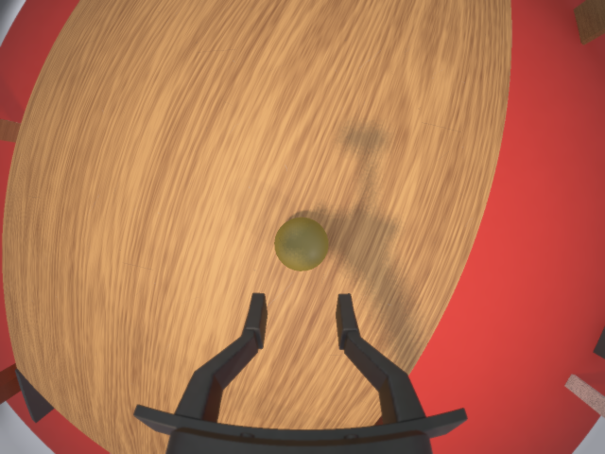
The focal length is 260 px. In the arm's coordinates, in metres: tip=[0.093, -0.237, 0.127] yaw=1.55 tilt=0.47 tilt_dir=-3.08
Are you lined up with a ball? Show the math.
Ball: pixel (301, 244)
Spot straight below the gripper: (308, 254)
Error right in the image ≈ -0.008 m
Error up in the image ≈ 0.011 m
Image right, in the arm's axes = (cos(yaw), sin(yaw)) = (cos(1.55), sin(1.55)) = (0.021, 1.000)
Image up, in the arm's axes = (-sin(yaw), cos(yaw)) = (-1.000, 0.021)
Move = error right · image right + error up · image up = -0.008 · (0.021, 1.000) + 0.011 · (-1.000, 0.021) = (-0.011, -0.008) m
New position = tip + move = (0.093, -0.237) + (-0.011, -0.008) = (0.082, -0.245) m
Length of the move = √((-0.011)² + (-0.008)²) = 0.014 m
Lined up (within 0.02 m)? 0.014 < 0.02, so yes
